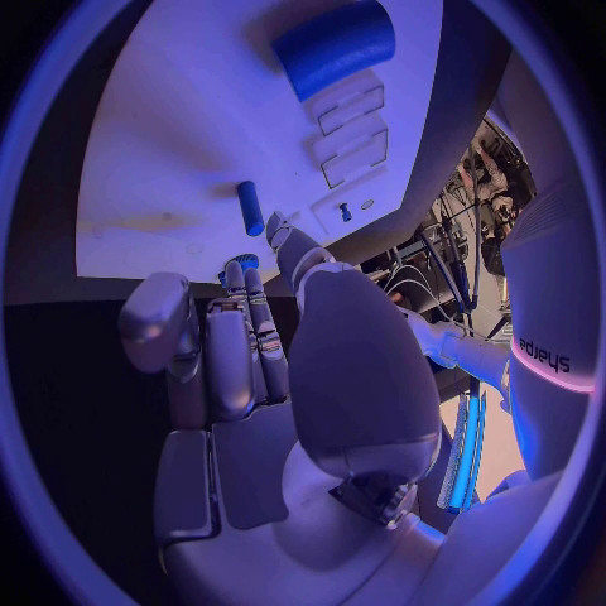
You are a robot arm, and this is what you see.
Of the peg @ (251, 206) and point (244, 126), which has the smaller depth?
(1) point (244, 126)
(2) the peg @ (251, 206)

1

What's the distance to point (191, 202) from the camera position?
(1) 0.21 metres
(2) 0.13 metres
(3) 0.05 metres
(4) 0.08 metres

2

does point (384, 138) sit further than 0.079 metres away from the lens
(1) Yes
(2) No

1

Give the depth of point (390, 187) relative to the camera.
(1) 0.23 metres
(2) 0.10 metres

1

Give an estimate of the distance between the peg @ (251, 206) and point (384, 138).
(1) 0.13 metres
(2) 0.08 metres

1

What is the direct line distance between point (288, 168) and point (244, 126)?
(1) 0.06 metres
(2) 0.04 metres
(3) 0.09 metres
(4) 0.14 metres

1

